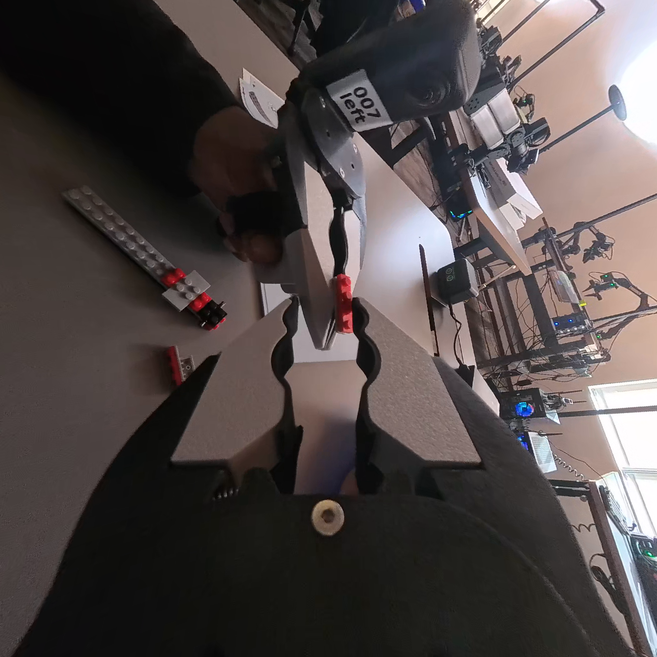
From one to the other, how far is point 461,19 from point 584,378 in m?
3.967

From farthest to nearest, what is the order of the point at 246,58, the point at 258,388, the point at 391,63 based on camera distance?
the point at 246,58, the point at 391,63, the point at 258,388

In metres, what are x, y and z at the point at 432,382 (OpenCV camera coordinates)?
(0.033, 0.017, 0.086)

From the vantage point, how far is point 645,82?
9.993 ft

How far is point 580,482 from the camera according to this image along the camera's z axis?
5.682 ft

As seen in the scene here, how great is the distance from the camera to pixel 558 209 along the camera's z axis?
11.313 ft

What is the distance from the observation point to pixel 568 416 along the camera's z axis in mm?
2923

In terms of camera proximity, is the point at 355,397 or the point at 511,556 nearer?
the point at 511,556

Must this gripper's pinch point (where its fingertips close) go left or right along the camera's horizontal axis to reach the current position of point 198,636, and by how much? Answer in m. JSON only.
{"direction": "left", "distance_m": 0.016}

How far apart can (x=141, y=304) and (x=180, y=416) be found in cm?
15.1

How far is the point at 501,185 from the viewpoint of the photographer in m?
1.375

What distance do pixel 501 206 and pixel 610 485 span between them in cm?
230.0

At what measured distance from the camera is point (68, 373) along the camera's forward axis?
15.3 cm

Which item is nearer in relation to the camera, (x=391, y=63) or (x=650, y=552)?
(x=391, y=63)

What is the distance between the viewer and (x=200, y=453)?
64 mm

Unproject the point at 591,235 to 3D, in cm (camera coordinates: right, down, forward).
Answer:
(259.6, -91.4, 272.1)

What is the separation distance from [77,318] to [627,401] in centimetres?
414.3

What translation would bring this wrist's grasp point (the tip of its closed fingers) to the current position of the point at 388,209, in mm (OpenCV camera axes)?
(112, -205, 356)

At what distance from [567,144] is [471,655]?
515.7cm

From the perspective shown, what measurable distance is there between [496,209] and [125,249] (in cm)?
159.5

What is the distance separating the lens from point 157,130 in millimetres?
191

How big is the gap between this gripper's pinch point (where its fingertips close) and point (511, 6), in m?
6.328

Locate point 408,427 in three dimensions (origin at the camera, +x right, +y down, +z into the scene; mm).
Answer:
(21, 26, 72)

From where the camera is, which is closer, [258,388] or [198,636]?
[198,636]

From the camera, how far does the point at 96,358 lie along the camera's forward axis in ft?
0.536

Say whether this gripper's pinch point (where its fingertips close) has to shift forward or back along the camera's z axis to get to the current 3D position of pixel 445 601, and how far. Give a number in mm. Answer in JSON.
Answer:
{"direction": "back", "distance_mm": 111}

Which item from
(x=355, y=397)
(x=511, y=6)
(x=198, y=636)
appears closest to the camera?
(x=198, y=636)
